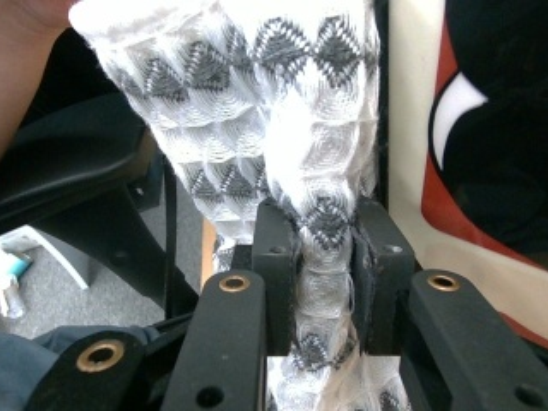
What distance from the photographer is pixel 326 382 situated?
94mm

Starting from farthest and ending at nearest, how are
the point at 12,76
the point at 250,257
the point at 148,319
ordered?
the point at 148,319 > the point at 12,76 > the point at 250,257

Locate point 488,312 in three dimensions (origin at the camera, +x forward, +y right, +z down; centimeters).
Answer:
(6.1, 3.6, 1.8)

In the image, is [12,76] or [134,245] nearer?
[12,76]

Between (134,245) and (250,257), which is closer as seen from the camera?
(250,257)

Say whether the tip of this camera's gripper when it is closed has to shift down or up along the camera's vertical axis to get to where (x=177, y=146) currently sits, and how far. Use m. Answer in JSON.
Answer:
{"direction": "up", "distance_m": 0.022}

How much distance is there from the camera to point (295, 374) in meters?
0.096

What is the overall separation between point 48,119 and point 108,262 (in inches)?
6.23

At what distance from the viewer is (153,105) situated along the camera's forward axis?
0.092 meters

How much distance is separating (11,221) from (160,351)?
27.8 centimetres

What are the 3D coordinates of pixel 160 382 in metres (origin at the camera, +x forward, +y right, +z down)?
(0.064, -0.019, 0.030)

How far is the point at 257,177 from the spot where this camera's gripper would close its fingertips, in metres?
0.025

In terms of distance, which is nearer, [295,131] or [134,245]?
[295,131]

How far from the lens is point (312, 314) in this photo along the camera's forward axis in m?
0.091

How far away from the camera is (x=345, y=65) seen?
7.3 cm

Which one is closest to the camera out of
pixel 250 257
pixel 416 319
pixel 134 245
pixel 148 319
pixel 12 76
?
pixel 416 319

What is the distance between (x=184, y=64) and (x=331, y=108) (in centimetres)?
3.5

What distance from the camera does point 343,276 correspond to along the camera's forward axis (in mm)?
90

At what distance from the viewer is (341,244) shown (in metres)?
0.088

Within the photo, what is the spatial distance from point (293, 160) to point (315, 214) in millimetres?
14

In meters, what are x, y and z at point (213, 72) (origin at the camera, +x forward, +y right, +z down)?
(0.086, -0.014, -0.030)

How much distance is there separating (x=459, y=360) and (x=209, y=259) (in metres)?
0.273

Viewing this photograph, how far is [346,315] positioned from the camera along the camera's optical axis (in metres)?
0.091

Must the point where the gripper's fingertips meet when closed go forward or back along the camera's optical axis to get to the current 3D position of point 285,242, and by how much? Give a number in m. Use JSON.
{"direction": "back", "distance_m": 0.031}

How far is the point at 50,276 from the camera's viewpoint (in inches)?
54.31

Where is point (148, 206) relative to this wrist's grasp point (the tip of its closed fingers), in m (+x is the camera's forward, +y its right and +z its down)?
(1.239, -0.463, -0.004)

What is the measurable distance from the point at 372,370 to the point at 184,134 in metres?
0.083
